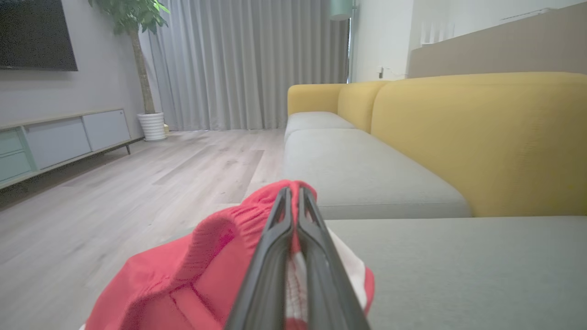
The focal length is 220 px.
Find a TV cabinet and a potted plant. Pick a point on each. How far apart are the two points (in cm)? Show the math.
TV cabinet: at (55, 138), depth ≈ 161.4 cm
Potted plant: at (151, 123), depth ≈ 296.2 cm
Offset in the image plane ≈ 41.5 cm
Depth offset = 296.2 - 161.4 = 134.8 cm
Straight-line distance = √(offset in the image plane² + depth offset²) = √(41.5² + 134.8²) = 141.0 cm
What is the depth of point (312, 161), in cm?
87.5
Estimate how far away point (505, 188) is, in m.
0.581
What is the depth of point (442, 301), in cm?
27.3
